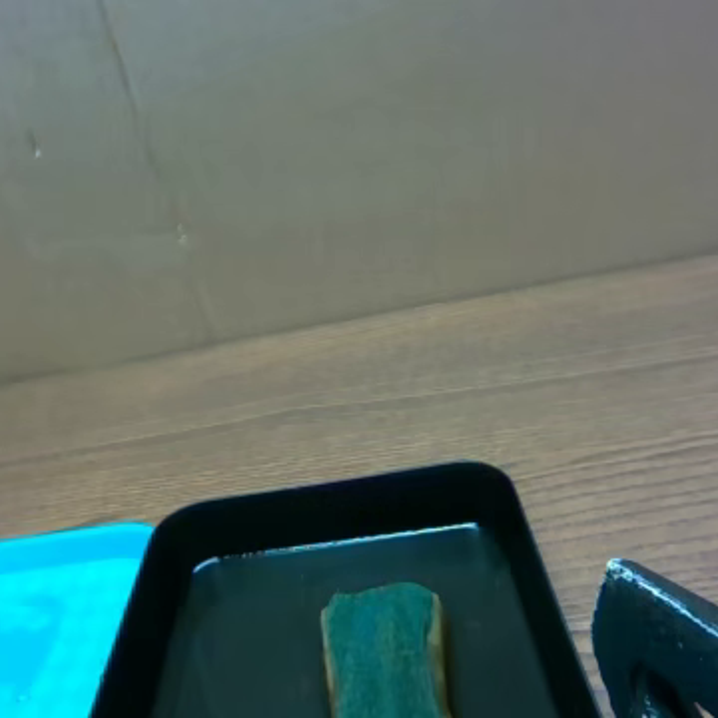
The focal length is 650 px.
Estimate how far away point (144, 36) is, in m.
0.522
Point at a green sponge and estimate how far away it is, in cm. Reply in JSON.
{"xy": [381, 621], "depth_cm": 26.9}
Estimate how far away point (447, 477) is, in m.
0.332
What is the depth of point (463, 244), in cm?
58.6
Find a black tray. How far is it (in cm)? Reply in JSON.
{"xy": [254, 557], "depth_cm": 36.1}
